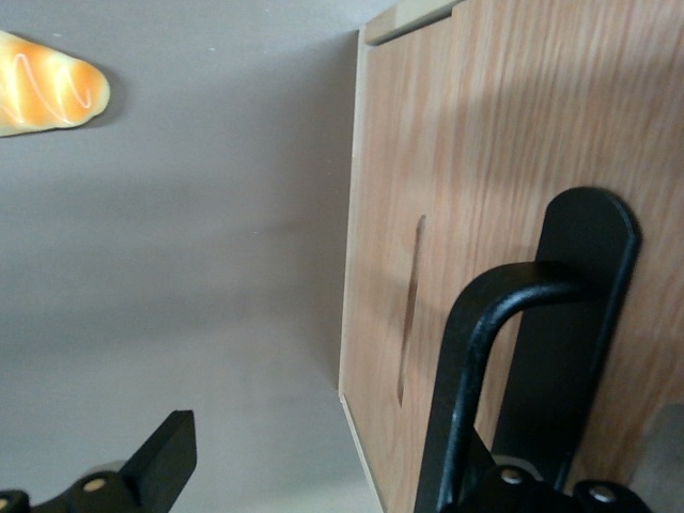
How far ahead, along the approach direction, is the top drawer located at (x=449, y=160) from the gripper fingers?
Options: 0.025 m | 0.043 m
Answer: 0.043 m
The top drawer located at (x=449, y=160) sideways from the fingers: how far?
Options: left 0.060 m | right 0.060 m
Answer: right 0.060 m
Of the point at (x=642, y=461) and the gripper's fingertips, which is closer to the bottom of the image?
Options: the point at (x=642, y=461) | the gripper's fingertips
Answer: the point at (x=642, y=461)
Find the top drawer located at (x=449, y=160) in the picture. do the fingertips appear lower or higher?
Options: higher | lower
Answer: lower
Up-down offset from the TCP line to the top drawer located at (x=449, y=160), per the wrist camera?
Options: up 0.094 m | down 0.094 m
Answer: up 0.094 m
